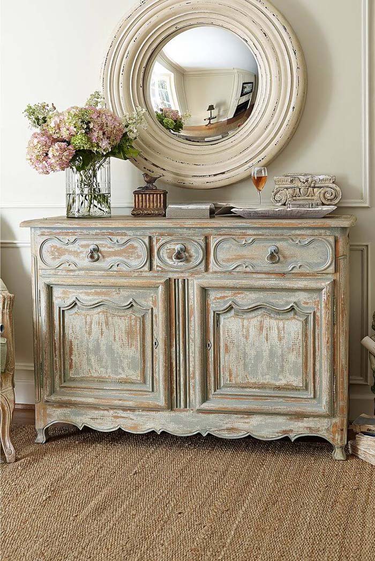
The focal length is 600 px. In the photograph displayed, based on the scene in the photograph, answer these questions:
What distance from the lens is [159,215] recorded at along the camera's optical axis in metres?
2.69

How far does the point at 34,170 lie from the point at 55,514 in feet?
5.77

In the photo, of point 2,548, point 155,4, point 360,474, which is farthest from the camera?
point 155,4

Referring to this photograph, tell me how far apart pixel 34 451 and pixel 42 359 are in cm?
40

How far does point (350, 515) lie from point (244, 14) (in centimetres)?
215

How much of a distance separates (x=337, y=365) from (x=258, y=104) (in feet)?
4.12

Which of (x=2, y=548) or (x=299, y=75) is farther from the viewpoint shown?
(x=299, y=75)

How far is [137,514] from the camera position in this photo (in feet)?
6.75

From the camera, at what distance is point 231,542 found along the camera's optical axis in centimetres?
190

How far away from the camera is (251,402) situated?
2455 millimetres

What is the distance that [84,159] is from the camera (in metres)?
2.67

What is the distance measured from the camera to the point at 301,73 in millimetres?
2703

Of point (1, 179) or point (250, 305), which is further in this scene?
point (1, 179)

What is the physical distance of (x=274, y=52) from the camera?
8.91 feet

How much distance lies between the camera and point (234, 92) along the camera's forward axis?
110 inches

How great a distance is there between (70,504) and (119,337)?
700 millimetres

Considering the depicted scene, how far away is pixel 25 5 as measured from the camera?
3008 mm

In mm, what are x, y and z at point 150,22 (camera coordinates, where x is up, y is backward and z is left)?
(1215, -2812, 172)

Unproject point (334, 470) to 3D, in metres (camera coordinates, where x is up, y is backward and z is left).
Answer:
(-0.75, -2.37, -0.58)

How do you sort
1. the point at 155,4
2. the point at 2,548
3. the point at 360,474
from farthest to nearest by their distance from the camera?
the point at 155,4, the point at 360,474, the point at 2,548

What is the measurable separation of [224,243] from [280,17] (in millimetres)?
1104

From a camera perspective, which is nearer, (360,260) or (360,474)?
(360,474)

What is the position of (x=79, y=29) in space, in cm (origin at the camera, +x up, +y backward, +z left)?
(124, -295, 53)
